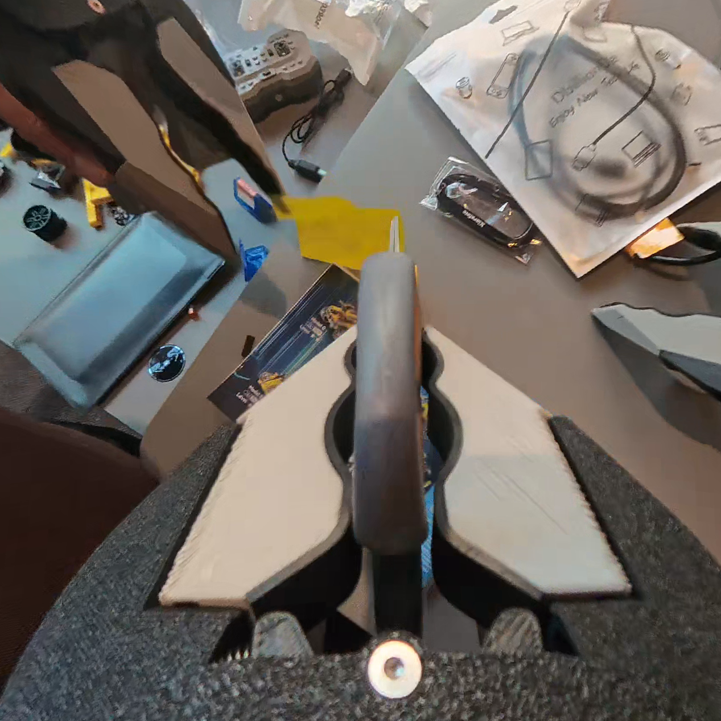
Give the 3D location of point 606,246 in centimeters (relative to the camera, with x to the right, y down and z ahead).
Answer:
(16.2, -7.4, 28.9)

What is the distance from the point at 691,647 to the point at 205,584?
6.5 cm

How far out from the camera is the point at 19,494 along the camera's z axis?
8.53 inches

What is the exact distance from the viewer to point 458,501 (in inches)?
2.98

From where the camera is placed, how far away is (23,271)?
0.491 metres

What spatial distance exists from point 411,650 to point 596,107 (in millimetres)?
355

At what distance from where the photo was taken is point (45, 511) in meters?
0.220

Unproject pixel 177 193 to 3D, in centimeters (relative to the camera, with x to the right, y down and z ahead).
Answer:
(-8.5, -7.9, 23.0)

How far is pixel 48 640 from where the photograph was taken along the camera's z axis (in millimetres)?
60

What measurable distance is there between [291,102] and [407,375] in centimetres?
49.8

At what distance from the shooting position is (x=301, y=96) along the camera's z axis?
0.487 metres

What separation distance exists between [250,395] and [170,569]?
0.247 m

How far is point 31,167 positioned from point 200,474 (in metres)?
0.592

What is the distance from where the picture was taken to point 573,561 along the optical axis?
0.211 ft

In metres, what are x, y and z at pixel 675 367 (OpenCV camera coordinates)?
(0.167, 0.004, 0.227)

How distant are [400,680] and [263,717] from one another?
15mm

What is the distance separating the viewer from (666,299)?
0.280 m

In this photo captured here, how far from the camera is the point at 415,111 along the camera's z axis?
1.186 feet
